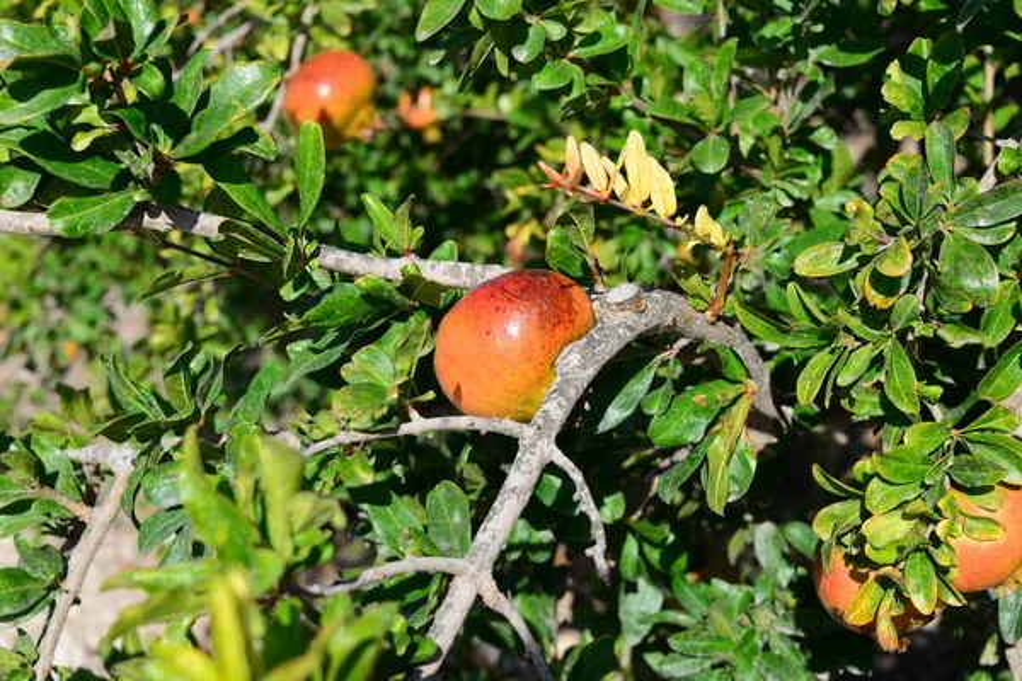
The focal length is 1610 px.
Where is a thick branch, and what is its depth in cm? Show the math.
Position in the image: (554, 417)
Endpoints: (421, 673), (683, 298)
Size in the image = √((683 - 421)² + (673 - 298)²) = 457 px
Real size ≈ 20.2 cm
Distance = focal length · real size / size in the image = 1610 · 20.2 / 457 = 71.2 cm
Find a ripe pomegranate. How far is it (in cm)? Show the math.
Position in the image: (508, 343)
Endpoints: (452, 400), (569, 280)
Size in the image = √((569 - 452)² + (400 - 280)²) = 168 px
Real size ≈ 7.9 cm
Distance = focal length · real size / size in the image = 1610 · 7.9 / 168 = 75.7 cm
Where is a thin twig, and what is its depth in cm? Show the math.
Position in the image: (424, 428)
Endpoints: (305, 450), (527, 426)
Size in the image = √((527 - 305)² + (450 - 426)²) = 223 px
Real size ≈ 9.8 cm
Distance = focal length · real size / size in the image = 1610 · 9.8 / 223 = 70.8 cm
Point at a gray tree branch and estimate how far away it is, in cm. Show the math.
Position in the image: (588, 511)
Endpoints: (556, 448), (608, 583)
Size in the image = √((608 - 556)² + (583 - 448)²) = 145 px
Real size ≈ 6.4 cm
Distance = focal length · real size / size in the image = 1610 · 6.4 / 145 = 71.1 cm
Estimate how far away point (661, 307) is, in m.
0.77
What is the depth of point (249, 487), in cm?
59.8
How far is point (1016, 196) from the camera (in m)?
0.74
